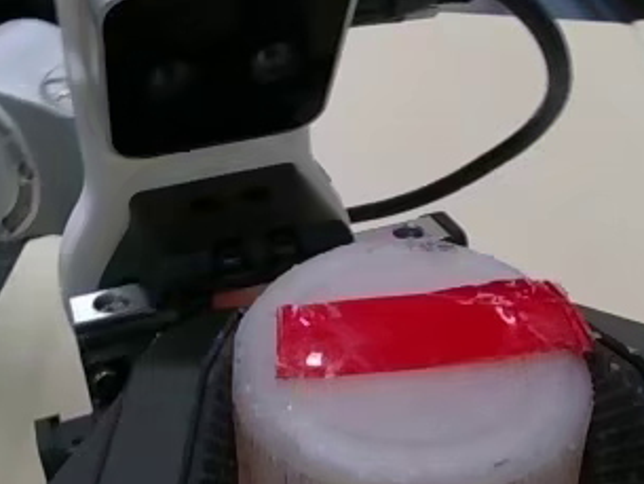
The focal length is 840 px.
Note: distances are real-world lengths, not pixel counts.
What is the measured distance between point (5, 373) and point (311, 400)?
28.6cm

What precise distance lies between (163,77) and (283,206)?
4.1 cm

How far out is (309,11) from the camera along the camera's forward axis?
126 mm

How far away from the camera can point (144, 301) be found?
0.487 ft

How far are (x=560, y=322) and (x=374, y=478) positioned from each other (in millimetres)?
26

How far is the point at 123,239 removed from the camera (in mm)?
159

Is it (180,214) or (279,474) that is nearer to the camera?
(279,474)

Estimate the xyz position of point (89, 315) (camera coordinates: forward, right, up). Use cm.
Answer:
(14.5, -4.1, -1.3)

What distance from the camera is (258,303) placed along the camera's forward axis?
92mm

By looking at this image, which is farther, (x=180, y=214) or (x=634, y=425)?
(x=180, y=214)

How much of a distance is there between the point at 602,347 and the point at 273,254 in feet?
0.267

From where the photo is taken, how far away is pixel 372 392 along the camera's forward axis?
0.261ft

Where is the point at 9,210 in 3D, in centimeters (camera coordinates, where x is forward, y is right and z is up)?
(27.2, -10.3, 1.0)

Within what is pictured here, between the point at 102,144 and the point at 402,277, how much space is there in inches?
2.82

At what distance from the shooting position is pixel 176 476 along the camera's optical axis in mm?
67

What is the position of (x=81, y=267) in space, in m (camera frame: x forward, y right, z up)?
(0.165, -0.048, -0.005)

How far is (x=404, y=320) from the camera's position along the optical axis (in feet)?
0.273

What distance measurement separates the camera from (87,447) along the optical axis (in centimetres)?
7.2

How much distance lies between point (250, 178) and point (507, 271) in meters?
0.080

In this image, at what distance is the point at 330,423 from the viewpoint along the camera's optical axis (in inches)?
3.03
